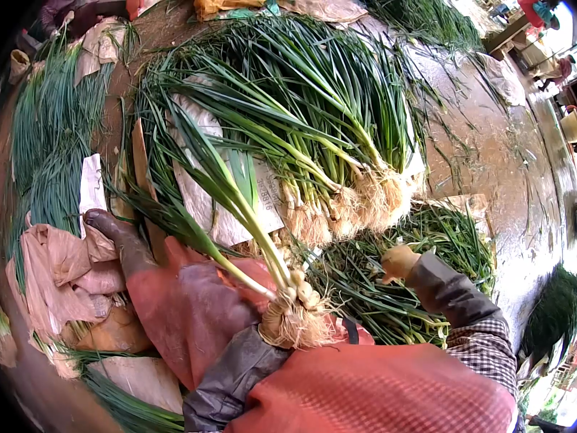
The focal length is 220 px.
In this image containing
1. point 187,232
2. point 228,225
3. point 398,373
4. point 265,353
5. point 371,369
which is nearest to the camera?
point 398,373

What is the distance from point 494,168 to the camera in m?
0.912

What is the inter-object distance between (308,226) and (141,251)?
1.616ft

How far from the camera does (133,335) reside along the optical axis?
0.586m

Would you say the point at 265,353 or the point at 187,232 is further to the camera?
the point at 187,232

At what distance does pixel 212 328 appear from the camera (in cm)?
34.1

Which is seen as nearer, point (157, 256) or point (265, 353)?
point (265, 353)

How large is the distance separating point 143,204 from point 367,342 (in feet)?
2.585

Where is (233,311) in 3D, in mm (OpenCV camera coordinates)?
(-98, 166, 354)

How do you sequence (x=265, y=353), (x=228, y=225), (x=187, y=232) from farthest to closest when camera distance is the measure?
(x=228, y=225) → (x=187, y=232) → (x=265, y=353)

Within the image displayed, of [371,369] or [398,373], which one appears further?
[371,369]

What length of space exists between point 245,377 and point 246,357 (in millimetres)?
36

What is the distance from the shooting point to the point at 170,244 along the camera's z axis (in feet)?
1.496

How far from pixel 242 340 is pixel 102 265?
2.154ft

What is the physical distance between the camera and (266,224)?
0.590m

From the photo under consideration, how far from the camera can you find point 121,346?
0.535m

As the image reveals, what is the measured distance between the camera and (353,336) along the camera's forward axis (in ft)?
1.227

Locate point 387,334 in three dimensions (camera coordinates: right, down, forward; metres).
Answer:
(0.333, 0.404, 0.625)

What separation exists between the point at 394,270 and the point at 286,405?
37.1 cm

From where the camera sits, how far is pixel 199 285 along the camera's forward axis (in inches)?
13.72

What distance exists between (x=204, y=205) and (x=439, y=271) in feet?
1.875

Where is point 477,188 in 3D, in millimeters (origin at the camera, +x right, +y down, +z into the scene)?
(1022, -158, 870)

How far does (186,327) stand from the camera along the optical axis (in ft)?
1.114
